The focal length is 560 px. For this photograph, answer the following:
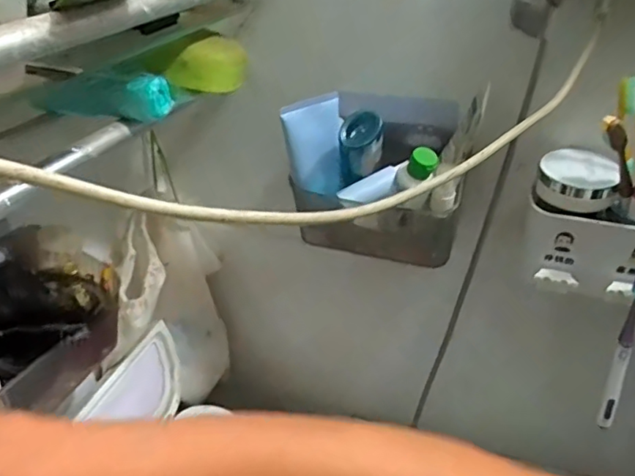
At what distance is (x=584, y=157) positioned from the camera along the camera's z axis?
0.504m

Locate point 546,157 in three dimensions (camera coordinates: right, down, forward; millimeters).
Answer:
(210, -74, 507)

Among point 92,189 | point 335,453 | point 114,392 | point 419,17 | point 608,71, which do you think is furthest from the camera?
point 114,392

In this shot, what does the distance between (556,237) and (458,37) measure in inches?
8.00

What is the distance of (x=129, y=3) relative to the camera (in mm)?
341

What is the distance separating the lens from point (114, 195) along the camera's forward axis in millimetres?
246

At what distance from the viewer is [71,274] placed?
0.470 meters

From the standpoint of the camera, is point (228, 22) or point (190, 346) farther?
point (190, 346)

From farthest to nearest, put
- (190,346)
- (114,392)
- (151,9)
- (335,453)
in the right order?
1. (190,346)
2. (114,392)
3. (151,9)
4. (335,453)

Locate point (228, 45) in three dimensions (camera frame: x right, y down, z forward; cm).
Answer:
(-7.6, -16.6, 49.1)

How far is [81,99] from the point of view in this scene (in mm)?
447

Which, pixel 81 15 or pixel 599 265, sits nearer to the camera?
pixel 81 15

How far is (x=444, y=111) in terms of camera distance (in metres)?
0.547

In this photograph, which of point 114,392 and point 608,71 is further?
point 114,392

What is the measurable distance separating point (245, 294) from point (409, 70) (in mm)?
407

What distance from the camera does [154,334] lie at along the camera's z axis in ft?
2.387

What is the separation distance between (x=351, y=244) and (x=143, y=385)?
330 millimetres

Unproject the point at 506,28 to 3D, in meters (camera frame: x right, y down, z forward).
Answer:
(0.157, -0.174, 0.458)

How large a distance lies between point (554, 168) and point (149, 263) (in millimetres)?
434

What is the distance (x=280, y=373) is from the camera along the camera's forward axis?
837mm

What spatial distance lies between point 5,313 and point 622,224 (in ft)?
1.635

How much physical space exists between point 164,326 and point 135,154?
244 mm

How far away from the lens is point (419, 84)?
562 mm
